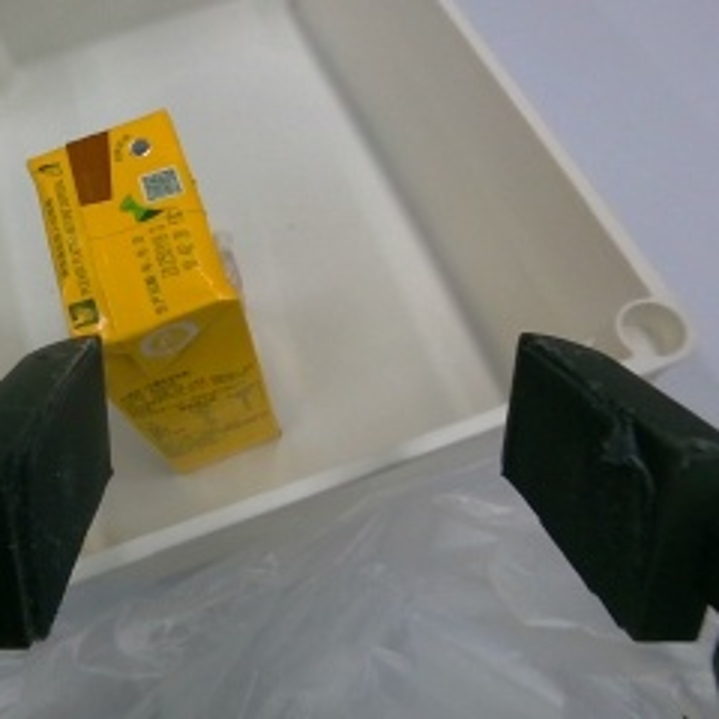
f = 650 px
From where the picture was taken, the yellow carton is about fifteen centimetres away.
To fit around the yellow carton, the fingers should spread four centimetres.
